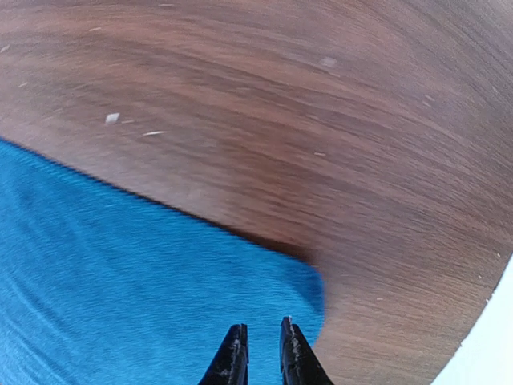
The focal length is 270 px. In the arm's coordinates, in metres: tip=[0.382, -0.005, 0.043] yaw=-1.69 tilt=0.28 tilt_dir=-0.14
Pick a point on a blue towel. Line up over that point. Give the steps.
Blue towel: pixel (125, 290)
Going straight down, the gripper lands at: (263, 296)
Error right in the image ~ -0.072 m
Error up in the image ~ -0.001 m
Image right, in the arm's axes = (cos(yaw), sin(yaw)) = (cos(-1.69), sin(-1.69)) = (-0.119, -0.993)
Image up, in the arm's axes = (-sin(yaw), cos(yaw)) = (0.993, -0.119)
Move = error right * image right + error up * image up = -0.072 * (-0.119, -0.993) + (-0.001) * (0.993, -0.119) = (0.008, 0.072) m
New position = tip + move = (0.382, -0.005) + (0.008, 0.072) = (0.390, 0.067) m
Distance to move = sqrt(0.008**2 + 0.072**2) = 0.072 m
Lined up to begin with (within 0.02 m)? 0.072 >= 0.02, so no
